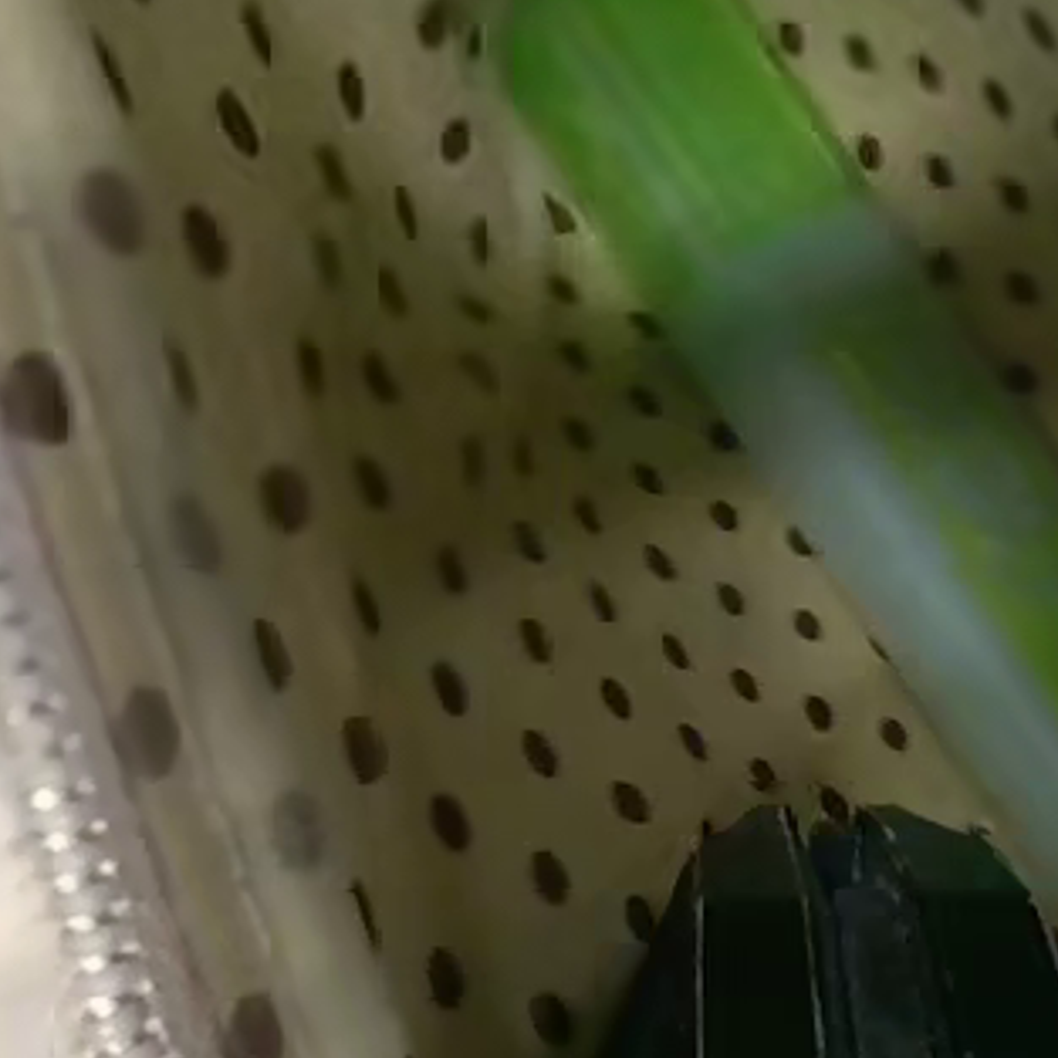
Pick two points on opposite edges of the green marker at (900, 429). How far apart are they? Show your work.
True size ≈ 2.2 cm
Opposite edges: (789, 506), (990, 369)
Apparent size = √((990 − 789)² + (506 − 369)²) = 243 px
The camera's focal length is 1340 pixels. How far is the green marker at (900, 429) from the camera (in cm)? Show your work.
Depth = focal length × true size ÷ apparent size = 1340 × 2.2 ÷ 243 = 12.1 cm
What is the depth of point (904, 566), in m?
0.119
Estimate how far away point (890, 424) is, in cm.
11.8
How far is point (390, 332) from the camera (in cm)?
9.4
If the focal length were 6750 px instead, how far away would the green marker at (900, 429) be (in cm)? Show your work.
Depth = focal length × true size ÷ apparent size = 6750 × 2.2 ÷ 243 = 61.1 cm
